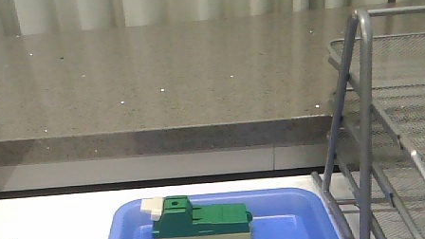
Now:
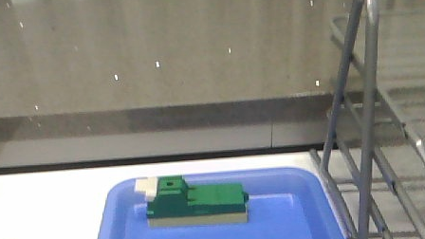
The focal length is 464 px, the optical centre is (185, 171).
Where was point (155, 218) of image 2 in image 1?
[160, 238]
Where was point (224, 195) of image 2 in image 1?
[228, 214]
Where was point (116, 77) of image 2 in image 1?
[122, 102]
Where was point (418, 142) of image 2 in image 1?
[413, 152]
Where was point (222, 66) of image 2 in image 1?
[225, 91]
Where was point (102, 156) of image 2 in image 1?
[109, 178]
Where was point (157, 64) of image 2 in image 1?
[162, 89]
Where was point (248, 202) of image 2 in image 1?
[251, 222]
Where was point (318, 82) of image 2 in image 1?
[318, 105]
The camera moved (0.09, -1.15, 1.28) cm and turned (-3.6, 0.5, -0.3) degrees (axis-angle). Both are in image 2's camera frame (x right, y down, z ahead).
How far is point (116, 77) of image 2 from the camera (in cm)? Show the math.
In image 1: (122, 102)
Lens distortion: small
With the camera's turn undone = (122, 102) rotated by (3.6, -0.5, 0.3) degrees = (118, 71)
Disparity in y = 71 - 77 = -6 px, too small to triangulate
Depth ≈ 70.0 cm
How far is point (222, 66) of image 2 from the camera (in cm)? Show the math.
In image 1: (225, 91)
Lens distortion: small
With the camera's turn undone = (225, 91) rotated by (3.6, -0.5, 0.3) degrees = (222, 61)
Disparity in y = 61 - 66 = -5 px, too small to triangulate
Depth ≈ 70.1 cm
